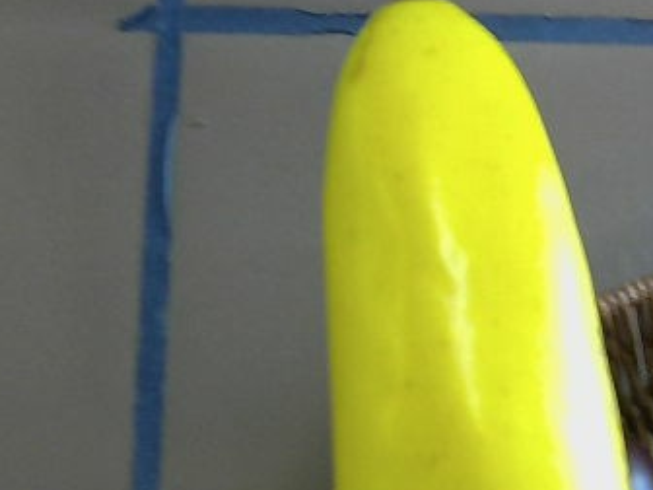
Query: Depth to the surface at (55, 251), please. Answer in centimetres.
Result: ~31.7 cm
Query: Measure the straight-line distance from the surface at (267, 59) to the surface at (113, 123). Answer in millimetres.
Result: ~58 mm
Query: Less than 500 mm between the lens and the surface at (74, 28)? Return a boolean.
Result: True
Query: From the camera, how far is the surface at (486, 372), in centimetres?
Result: ~13.1 cm
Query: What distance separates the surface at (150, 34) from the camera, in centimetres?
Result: ~32.6 cm
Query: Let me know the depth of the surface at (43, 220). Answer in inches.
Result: ~12.5 in
